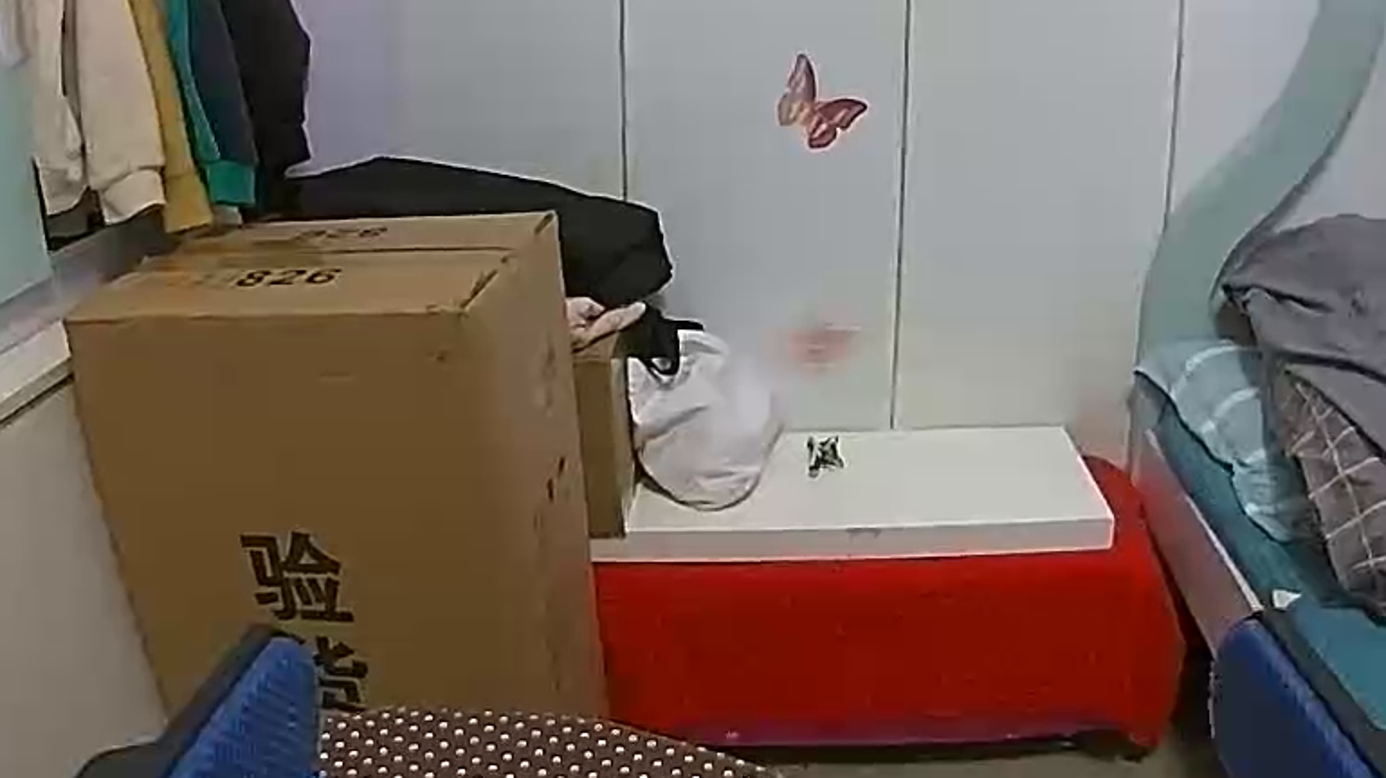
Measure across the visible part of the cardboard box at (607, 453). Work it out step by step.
True size ≈ 25.3 cm
Edge pixels: (596, 342), (616, 536)
Size in the image = √((616 - 596)² + (536 - 342)²) = 195 px
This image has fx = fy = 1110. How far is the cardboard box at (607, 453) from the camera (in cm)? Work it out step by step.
Depth = focal length × true size / size in the image = 1110 × 25.3 / 195 = 144.0 cm
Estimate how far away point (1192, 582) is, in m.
1.39
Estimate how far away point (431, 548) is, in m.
0.98
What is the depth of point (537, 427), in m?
1.08
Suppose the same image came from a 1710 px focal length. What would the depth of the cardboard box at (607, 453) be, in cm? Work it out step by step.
Depth = focal length × true size / size in the image = 1710 × 25.3 / 195 = 221.9 cm
